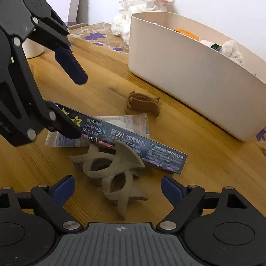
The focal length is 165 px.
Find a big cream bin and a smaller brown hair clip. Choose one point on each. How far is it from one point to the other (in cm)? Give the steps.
Big cream bin: at (197, 73), depth ≈ 19.7 cm
Smaller brown hair clip: at (142, 103), depth ≈ 23.4 cm
Difference across the image ≈ 8.6 cm
Depth difference = 23.4 - 19.7 = 3.7 cm
Straight-line distance = √(difference across the image² + depth difference²) = √(8.6² + 3.7²) = 9.4 cm
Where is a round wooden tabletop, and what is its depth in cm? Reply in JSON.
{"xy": [0, 161], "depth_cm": 17.7}
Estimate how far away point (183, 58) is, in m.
0.20
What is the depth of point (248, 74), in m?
0.14
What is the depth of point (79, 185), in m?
0.17
